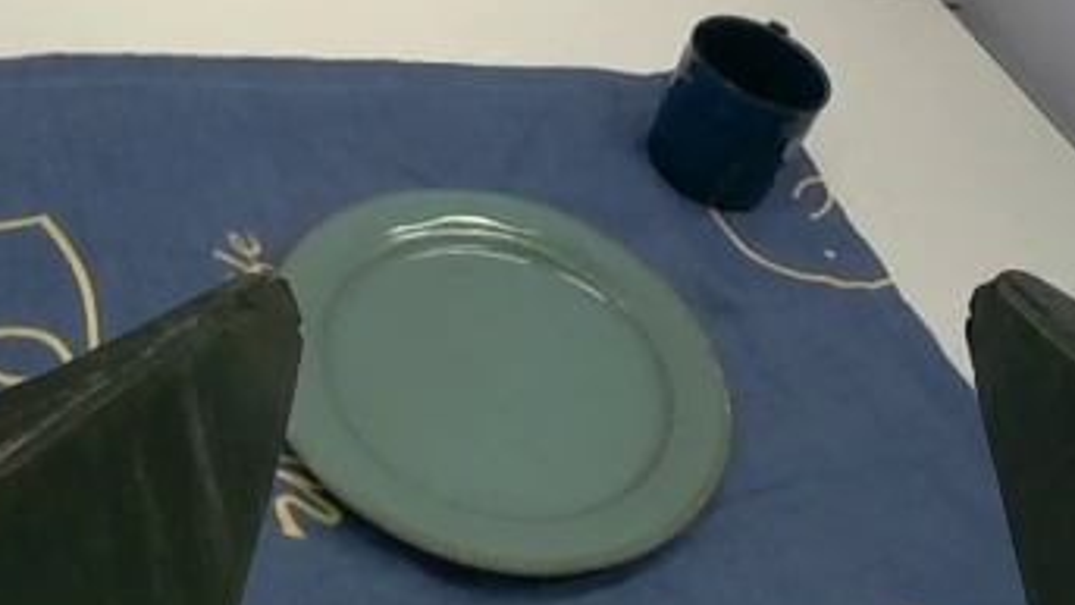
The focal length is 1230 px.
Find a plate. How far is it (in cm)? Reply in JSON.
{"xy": [509, 402], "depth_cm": 55.4}
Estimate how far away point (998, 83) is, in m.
1.012
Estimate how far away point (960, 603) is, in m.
0.568
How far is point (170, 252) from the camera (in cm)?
53.9
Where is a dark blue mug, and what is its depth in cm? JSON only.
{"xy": [747, 92], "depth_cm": 75.0}
